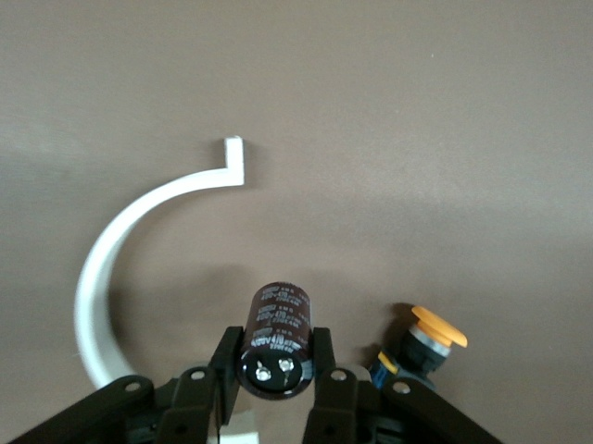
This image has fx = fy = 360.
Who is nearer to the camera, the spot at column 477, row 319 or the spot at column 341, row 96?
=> The spot at column 341, row 96
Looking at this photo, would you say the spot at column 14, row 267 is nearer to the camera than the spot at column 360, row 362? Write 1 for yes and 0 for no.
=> 1
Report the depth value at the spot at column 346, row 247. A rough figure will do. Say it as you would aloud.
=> Two hundred thirty-one millimetres
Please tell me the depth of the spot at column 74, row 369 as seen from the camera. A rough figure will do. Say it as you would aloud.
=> Two hundred seven millimetres
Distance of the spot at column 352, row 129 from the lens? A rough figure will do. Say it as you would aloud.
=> Two hundred twenty-four millimetres
